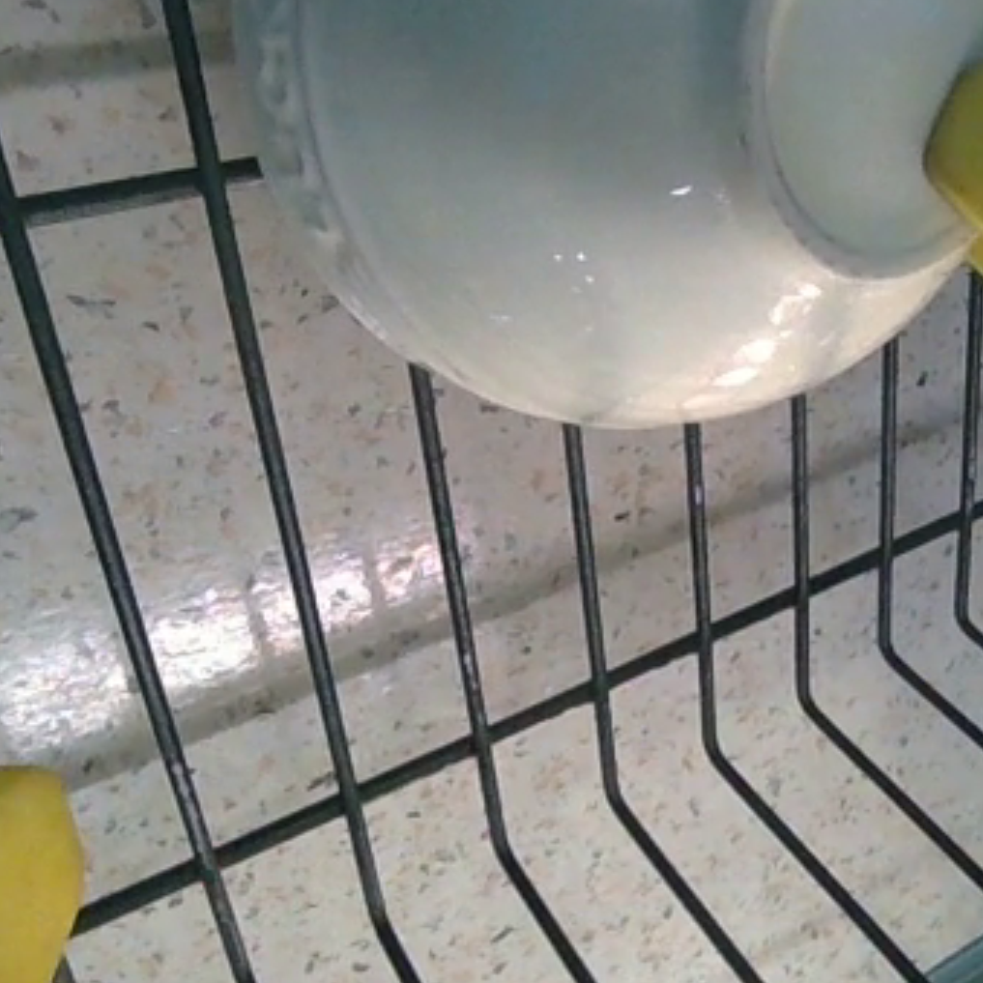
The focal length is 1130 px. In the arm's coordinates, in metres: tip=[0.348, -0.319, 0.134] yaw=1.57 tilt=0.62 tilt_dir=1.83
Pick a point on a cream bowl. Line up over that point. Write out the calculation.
Cream bowl: pixel (587, 44)
Spot straight below the gripper: (224, 438)
Offset right in the image ≈ 0.022 m
Offset up in the image ≈ 0.062 m
Image right, in the arm's axes = (cos(yaw), sin(yaw)) = (cos(1.57), sin(1.57)) = (0.001, 1.000)
Image up, in the arm's axes = (-sin(yaw), cos(yaw)) = (-1.000, 0.001)
Move = offset right × image right + offset up × image up = 0.022 × (0.001, 1.000) + 0.062 × (-1.000, 0.001) = (-0.062, 0.022) m
Goal = tip + move = (0.348, -0.319) + (-0.062, 0.022) = (0.286, -0.297) m
Distance to move = √((-0.062)² + 0.022²) = 0.066 m
Lined up already (within 0.02 m)? 0.066 ≥ 0.02, so no
